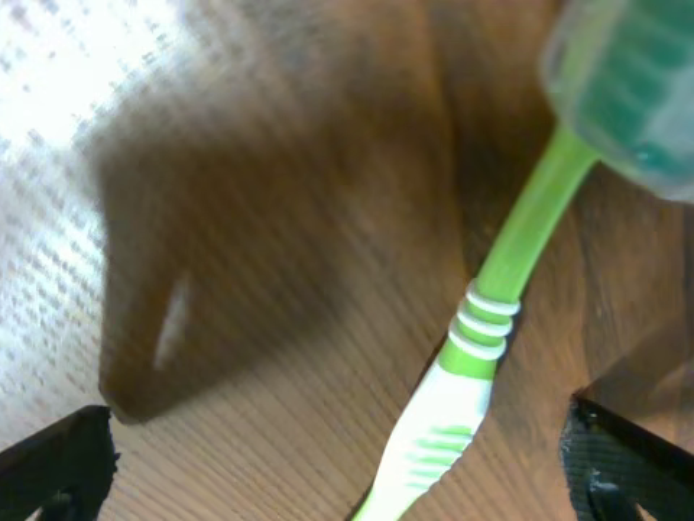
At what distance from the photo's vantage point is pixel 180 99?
6.0 cm

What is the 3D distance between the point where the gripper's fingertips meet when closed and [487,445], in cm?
3.9

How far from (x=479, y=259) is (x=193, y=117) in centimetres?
4.8

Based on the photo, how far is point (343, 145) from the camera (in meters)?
0.064

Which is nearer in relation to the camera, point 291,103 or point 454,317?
point 291,103

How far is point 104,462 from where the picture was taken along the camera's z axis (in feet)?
0.296

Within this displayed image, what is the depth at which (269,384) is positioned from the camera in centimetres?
9.3

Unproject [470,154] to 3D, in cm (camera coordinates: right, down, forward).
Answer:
(1.7, -1.5, 6.5)

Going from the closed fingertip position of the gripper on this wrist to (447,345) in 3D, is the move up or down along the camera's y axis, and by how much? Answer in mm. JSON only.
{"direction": "up", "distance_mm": 19}

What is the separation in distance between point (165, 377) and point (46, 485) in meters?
0.026

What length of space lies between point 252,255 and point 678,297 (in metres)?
0.072

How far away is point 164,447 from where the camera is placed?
106 mm

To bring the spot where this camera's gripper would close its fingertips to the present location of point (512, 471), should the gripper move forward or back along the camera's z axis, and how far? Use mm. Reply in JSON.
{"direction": "forward", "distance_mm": 17}

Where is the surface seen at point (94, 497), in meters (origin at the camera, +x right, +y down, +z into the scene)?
(-0.048, 0.045, 0.086)

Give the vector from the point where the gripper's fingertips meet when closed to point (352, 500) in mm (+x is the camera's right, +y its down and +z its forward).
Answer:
(6, 27, 25)

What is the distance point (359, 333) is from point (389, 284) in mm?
12

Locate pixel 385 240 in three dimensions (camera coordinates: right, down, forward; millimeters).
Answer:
(6, -3, 73)

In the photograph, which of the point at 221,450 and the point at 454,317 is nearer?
the point at 454,317

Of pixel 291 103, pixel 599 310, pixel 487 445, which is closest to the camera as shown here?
pixel 291 103

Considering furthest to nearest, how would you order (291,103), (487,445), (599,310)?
(487,445)
(599,310)
(291,103)

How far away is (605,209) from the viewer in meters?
0.071

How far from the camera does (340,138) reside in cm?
6.4

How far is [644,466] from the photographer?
72 millimetres

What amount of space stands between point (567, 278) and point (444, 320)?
21 millimetres

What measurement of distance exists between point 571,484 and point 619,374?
0.94 inches

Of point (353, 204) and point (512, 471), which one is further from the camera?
point (512, 471)

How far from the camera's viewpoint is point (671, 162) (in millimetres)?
64
